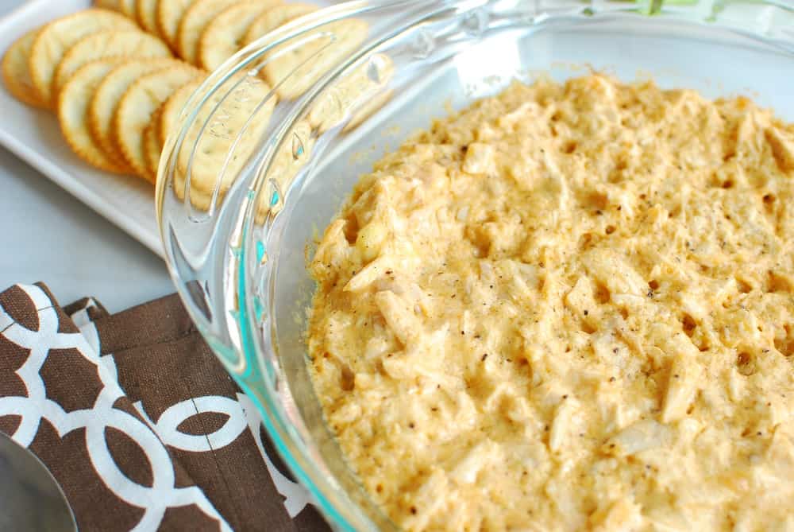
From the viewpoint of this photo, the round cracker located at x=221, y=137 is 39.4 cm away.
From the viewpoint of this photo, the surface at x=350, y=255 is 38.5 cm away.
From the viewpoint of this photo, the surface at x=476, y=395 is 35.7 cm away.
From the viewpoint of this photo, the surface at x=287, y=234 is 39.9 cm away.
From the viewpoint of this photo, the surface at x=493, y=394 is 35.2 cm away.
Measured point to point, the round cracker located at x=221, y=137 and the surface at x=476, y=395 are 12.1 cm apart.
